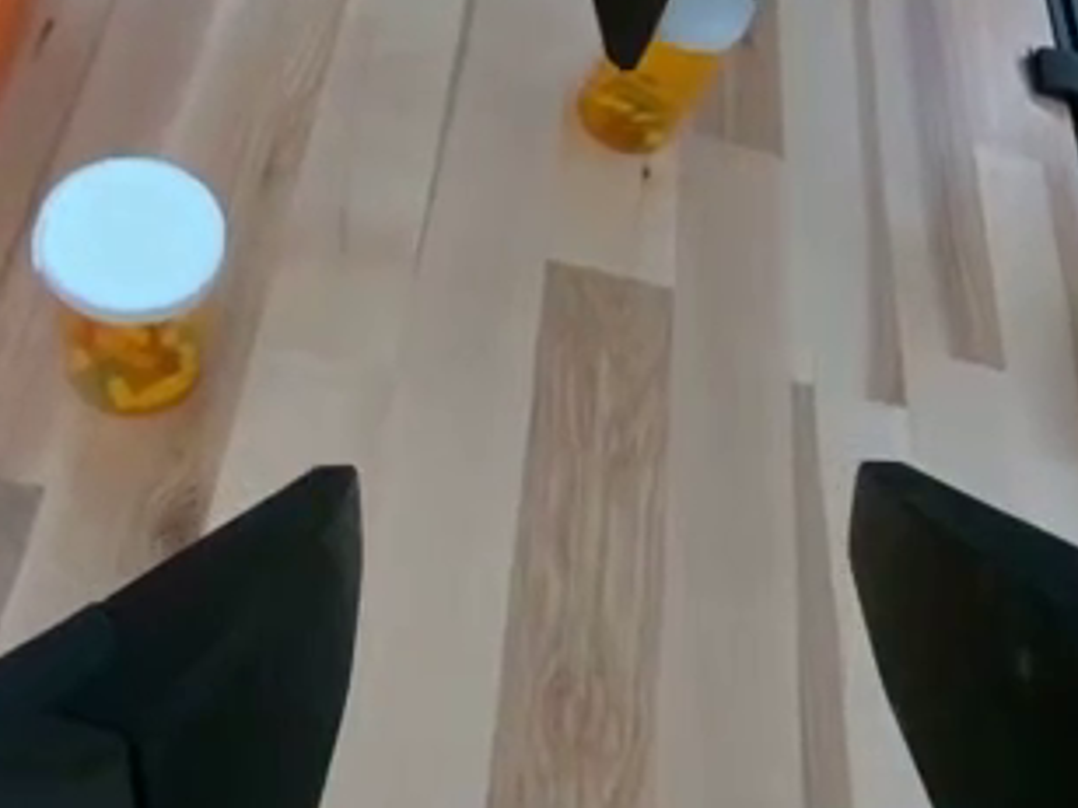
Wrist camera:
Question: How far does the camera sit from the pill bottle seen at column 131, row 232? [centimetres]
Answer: 27.6 centimetres

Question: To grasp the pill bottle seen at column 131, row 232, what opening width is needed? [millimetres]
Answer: 39 millimetres

